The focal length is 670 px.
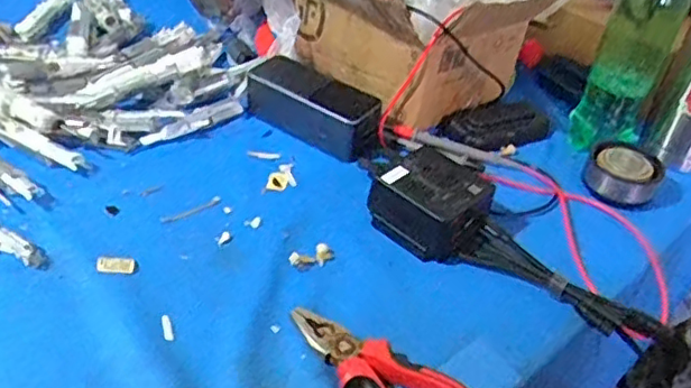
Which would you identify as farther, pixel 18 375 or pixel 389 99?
pixel 389 99

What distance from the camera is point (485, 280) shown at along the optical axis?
52.9 cm

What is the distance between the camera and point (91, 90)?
2.098 feet

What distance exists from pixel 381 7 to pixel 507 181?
20.0 centimetres

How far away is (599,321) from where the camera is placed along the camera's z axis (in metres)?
0.502

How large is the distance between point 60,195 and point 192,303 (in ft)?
0.537

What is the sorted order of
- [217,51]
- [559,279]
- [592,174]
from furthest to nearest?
[217,51], [592,174], [559,279]

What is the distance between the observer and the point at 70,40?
695 millimetres

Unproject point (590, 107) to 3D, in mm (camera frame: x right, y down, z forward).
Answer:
(247, -88, 675)

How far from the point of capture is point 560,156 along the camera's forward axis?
0.672 metres

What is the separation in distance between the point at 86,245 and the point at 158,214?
0.202 ft

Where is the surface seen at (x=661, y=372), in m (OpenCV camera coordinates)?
(0.466, 0.264, 0.990)

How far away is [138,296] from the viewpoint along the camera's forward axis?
0.478 metres

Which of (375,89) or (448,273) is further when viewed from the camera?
(375,89)

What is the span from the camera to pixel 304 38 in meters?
0.726

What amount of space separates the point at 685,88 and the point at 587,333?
28.7 centimetres

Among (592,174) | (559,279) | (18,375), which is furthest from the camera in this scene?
(592,174)

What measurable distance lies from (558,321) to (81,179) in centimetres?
40.5

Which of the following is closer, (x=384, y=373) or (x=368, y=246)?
(x=384, y=373)

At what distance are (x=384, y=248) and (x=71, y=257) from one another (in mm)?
241

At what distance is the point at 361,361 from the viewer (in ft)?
1.413

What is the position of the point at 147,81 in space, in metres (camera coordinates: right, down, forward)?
(-0.189, -0.108, 0.641)

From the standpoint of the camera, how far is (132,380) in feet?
1.375
